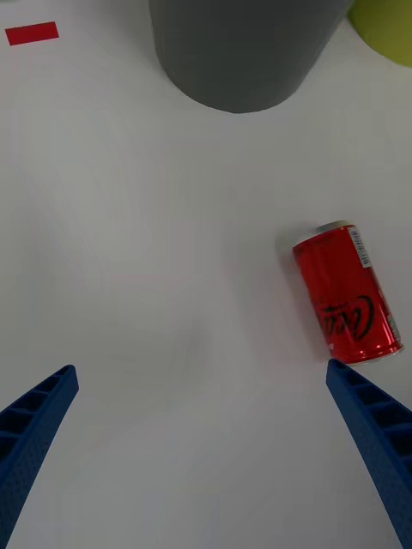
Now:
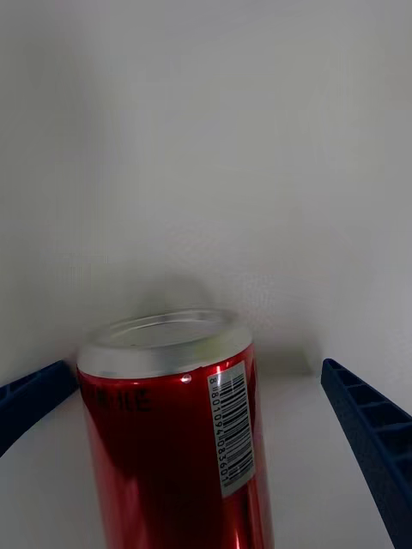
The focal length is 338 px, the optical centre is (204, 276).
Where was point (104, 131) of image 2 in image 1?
[270, 178]
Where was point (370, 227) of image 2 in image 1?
[387, 194]
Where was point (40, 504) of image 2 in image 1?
[280, 328]
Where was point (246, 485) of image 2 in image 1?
[369, 267]
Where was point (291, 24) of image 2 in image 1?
[329, 126]
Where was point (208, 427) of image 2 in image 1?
[351, 244]
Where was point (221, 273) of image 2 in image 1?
[329, 222]
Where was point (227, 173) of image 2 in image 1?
[320, 184]
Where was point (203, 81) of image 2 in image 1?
[302, 153]
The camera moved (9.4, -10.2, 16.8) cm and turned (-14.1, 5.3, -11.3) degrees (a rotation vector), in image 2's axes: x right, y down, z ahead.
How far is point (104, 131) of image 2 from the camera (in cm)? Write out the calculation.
In image 1: (270, 178)
Lens distortion: small
Corrected for the turn = (270, 178) rotated by (14.1, -5.3, 11.3) degrees = (271, 96)
Disparity in x = 271 - 104 = 167 px
Pixels from centre = 271 - 204 = 67 px
Depth = (focal length · move right - pixels from centre · move ahead) / disparity = (338 · 9.4 - 67 · 16.8) / 167 = (3177.2 - 1125.6) / 167 = 2051.6 / 167 = 12.3 cm
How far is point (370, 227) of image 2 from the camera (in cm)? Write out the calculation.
In image 1: (387, 194)
Lens distortion: small
Corrected for the turn = (387, 194) rotated by (14.1, -5.3, 11.3) degrees = (382, 143)
Disparity in y = 143 - 227 = -84 px
Pixels from centre = 143 - 276 = -133 px
Depth = (focal length · move down - pixels from centre · move ahead) / disparity = (338 · (-10.2) - (-133) · 16.8) / (-84) = (-3447.6 - (-2234.4)) / (-84) = -1213.2 / (-84) = 14.4 cm
